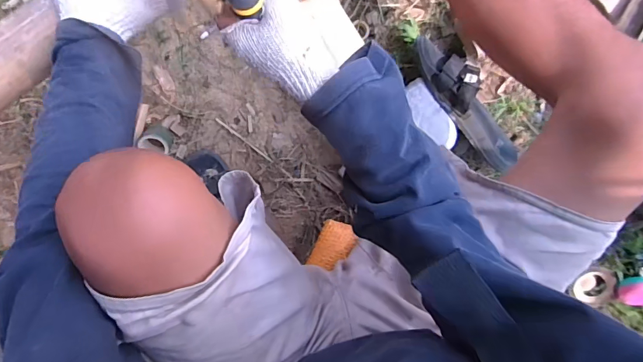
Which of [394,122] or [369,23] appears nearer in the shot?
[394,122]

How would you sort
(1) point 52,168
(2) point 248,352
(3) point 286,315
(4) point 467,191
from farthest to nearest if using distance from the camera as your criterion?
(4) point 467,191
(3) point 286,315
(2) point 248,352
(1) point 52,168

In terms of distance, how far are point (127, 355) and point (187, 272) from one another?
87mm

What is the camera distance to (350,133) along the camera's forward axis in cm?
36.9

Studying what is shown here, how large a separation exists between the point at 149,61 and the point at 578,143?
64.7 centimetres

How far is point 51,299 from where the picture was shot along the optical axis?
271 millimetres

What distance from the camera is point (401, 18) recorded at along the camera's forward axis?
0.734m

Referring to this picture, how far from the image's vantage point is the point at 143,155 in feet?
0.924

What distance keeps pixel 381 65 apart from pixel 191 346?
306 millimetres

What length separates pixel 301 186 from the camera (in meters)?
0.764

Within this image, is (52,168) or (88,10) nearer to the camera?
(52,168)

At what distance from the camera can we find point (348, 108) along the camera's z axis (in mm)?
360

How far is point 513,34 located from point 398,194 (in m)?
0.246

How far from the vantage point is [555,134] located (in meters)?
0.466

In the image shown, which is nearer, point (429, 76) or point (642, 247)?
point (429, 76)

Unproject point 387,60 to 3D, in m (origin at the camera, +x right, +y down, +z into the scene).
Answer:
(0.064, -0.117, 0.399)

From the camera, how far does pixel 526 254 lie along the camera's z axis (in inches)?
18.51

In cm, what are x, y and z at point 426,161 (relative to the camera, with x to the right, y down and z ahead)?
(9.4, -1.8, 37.3)

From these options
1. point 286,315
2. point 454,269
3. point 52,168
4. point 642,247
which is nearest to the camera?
point 454,269

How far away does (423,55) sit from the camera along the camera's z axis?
0.667 m

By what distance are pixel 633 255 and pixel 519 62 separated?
0.556 meters

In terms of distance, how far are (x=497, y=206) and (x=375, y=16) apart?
0.403 m

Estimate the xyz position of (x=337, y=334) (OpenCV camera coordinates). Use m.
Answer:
(0.018, 0.180, 0.487)
